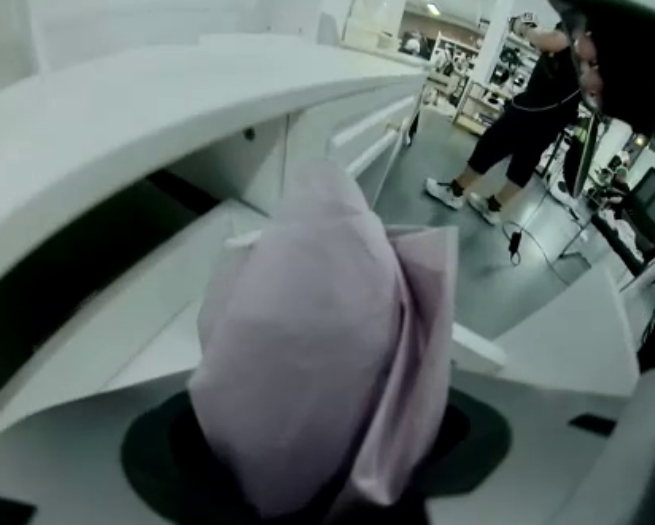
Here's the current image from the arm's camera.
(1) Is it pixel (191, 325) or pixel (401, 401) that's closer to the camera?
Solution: In this photo, of pixel (191, 325) and pixel (401, 401), the one closer to the camera is pixel (401, 401).
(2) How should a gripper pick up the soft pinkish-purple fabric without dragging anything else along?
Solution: Pinch a loose fold of the cloth and lift it straight up before moving sideways.
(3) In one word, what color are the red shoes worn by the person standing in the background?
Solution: White
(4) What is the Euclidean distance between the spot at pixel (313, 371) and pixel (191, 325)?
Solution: The spot at pixel (313, 371) and pixel (191, 325) sit about 0.196 metres from each other.
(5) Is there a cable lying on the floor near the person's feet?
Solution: Yes, a dark cable.
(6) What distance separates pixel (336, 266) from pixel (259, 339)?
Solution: Taking depth into account, pixel (336, 266) and pixel (259, 339) are 0.033 metres apart.
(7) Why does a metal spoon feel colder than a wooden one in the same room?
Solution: Metal conducts heat away from your hand faster than wood does.
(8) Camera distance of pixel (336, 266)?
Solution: The range from the camera to pixel (336, 266) is 0.075 metres.
